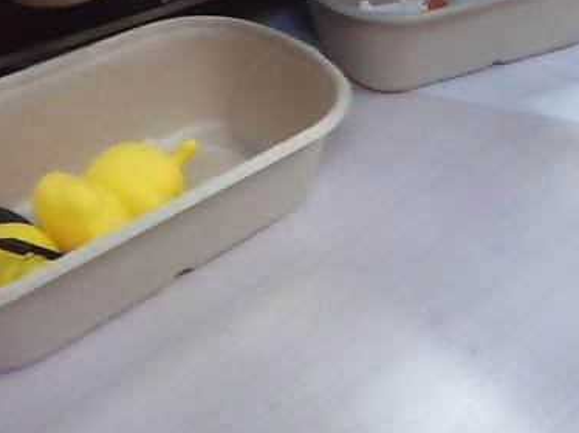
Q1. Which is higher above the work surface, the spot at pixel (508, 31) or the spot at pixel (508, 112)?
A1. The spot at pixel (508, 31)

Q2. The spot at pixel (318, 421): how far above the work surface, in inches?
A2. 0.0 in

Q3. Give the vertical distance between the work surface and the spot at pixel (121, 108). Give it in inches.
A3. 0.8 in

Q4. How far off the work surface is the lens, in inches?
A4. 7.4 in

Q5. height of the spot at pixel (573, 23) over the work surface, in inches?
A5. 0.6 in

